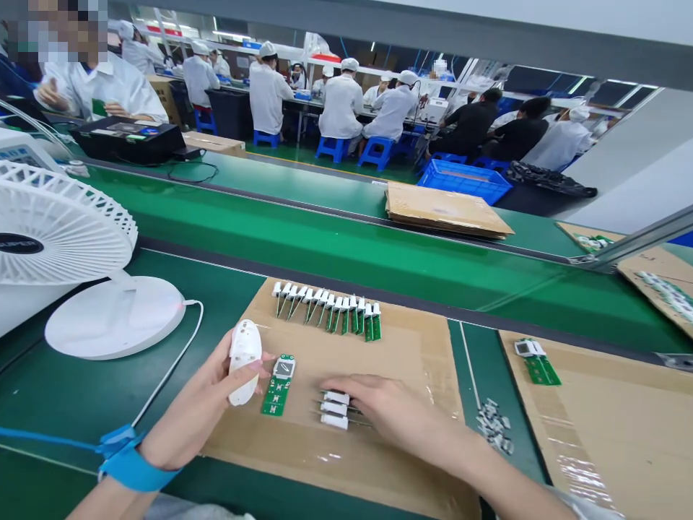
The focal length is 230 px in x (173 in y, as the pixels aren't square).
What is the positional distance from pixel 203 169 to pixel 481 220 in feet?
3.235

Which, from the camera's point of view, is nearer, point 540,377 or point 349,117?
point 540,377

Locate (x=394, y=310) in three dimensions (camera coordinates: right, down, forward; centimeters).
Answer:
(8.9, 12.7, 44.6)

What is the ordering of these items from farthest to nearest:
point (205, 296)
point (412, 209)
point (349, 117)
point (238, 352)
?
point (349, 117) > point (412, 209) > point (205, 296) > point (238, 352)

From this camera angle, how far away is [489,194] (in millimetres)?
1844

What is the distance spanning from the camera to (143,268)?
0.397m

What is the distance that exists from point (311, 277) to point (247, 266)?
0.141m

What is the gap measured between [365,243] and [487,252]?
43.3 centimetres

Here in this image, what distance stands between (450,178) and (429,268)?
1.500m

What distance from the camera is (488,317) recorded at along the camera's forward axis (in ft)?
1.616

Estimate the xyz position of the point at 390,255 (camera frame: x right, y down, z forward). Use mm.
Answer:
(113, -14, 607)

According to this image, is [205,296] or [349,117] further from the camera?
[349,117]

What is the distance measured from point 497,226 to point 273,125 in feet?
12.437

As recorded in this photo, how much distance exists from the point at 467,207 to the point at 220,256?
2.533 feet

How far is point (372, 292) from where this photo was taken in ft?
1.587

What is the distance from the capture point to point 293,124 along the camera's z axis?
3831 mm

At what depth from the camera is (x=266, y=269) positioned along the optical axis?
46.0cm

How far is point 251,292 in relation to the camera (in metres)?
0.411

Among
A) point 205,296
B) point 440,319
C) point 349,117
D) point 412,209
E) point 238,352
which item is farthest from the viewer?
point 349,117

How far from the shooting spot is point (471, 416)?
345 millimetres

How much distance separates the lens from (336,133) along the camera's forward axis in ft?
9.459

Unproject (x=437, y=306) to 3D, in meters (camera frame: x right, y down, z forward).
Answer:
(0.181, 0.125, 0.484)

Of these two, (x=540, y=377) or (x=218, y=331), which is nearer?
(x=218, y=331)
